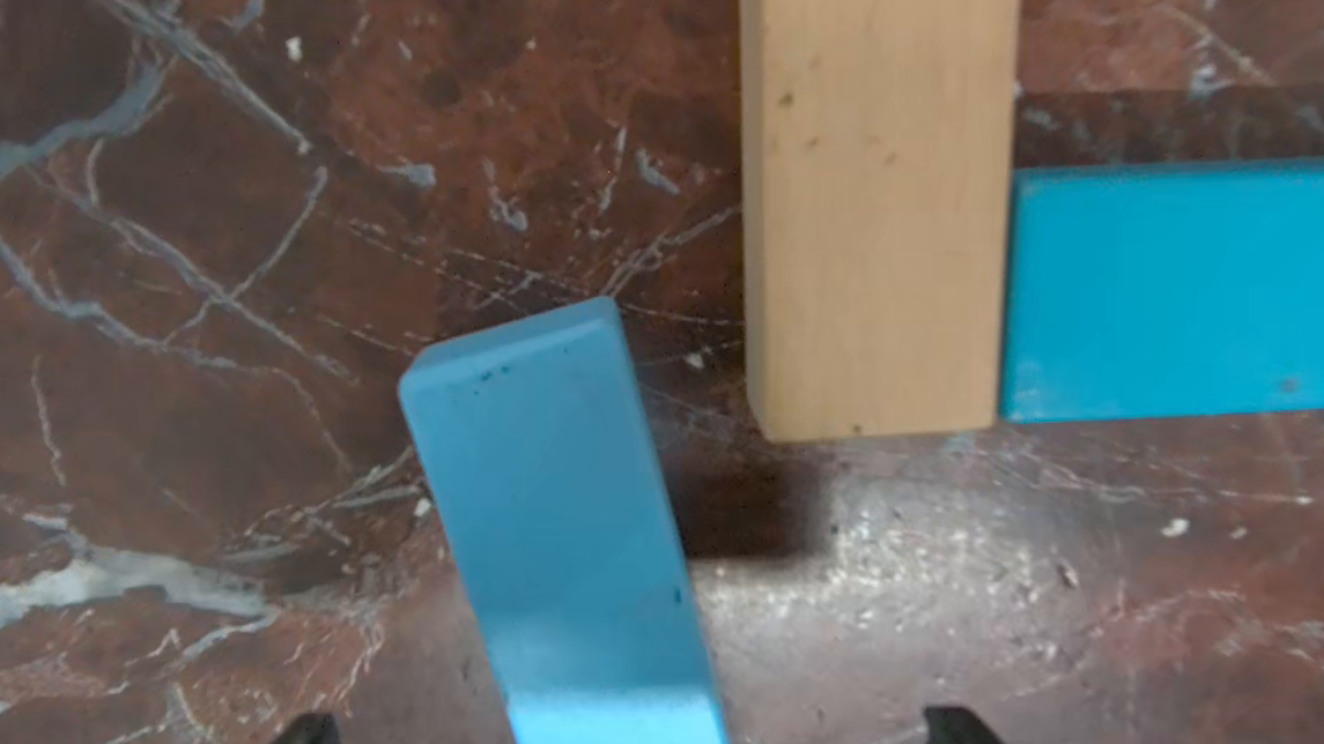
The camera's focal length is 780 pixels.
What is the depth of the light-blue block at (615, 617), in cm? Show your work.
True span ≈ 2.9 cm
Edges: (488, 654), (692, 596)
Span in the image = √((692 − 488)² + (654 − 596)²) = 212 px
Depth = focal length × true span ÷ span in the image = 780 × 2.9 ÷ 212 = 10.7 cm
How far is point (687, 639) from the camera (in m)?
0.106
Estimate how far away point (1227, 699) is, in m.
0.128
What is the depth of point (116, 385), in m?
0.110
